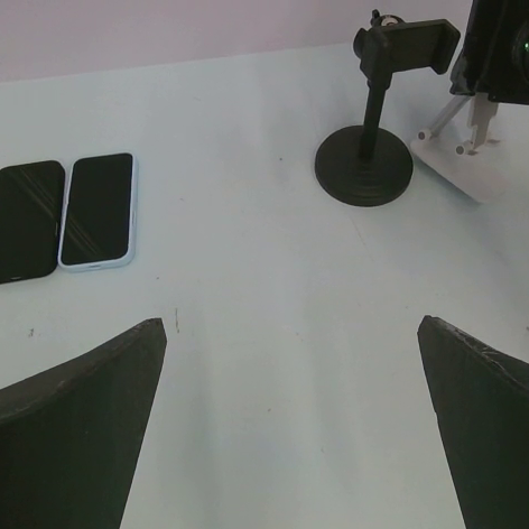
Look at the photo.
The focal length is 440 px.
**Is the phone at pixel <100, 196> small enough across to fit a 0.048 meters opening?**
no

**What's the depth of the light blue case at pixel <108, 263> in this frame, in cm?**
44.3

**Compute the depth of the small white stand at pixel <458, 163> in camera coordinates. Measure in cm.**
49.8

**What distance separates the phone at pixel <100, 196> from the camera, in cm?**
47.8

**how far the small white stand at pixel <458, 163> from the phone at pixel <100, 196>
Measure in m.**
0.403

